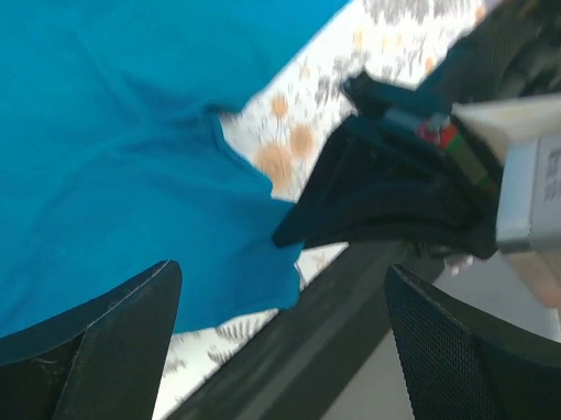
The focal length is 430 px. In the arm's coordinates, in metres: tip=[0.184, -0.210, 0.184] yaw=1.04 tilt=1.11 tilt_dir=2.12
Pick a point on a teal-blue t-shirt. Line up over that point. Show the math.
Teal-blue t-shirt: pixel (89, 66)
Going straight down, the gripper lands at: (100, 253)
Gap right in the image ~ -0.010 m
Gap up in the image ~ 0.117 m
Image right, in the arm's axes = (cos(yaw), sin(yaw)) = (cos(1.04), sin(1.04)) = (0.506, 0.862)
Image up, in the arm's axes = (-sin(yaw), cos(yaw)) = (-0.862, 0.506)
Move = gap right * image right + gap up * image up = -0.010 * (0.506, 0.862) + 0.117 * (-0.862, 0.506) = (-0.106, 0.051) m
Goal = tip + move = (0.184, -0.210) + (-0.106, 0.051) = (0.078, -0.159) m
Length of the move = sqrt((-0.106)**2 + 0.051**2) = 0.118 m
Already lined up (within 0.02 m)? 0.118 >= 0.02, so no
